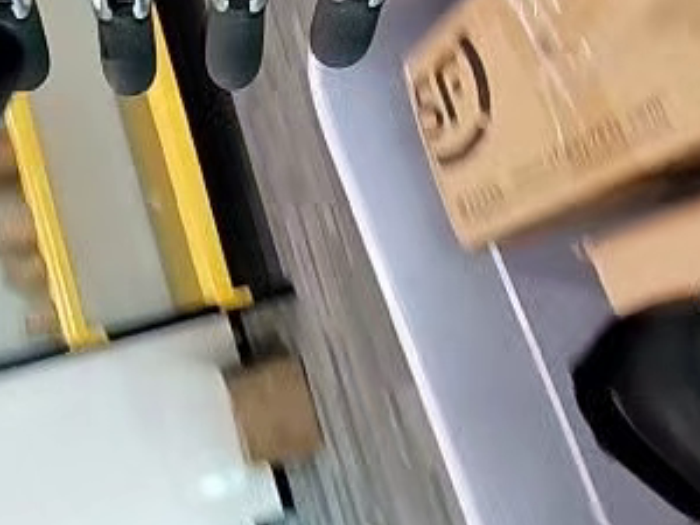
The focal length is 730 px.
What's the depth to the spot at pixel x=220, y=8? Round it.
17 centimeters
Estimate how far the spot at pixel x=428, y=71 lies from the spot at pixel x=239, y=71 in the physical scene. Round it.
9 centimeters
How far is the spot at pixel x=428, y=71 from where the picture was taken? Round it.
26 centimeters
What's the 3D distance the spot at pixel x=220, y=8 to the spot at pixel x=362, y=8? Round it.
4 centimeters
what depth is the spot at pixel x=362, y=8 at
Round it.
16 centimeters
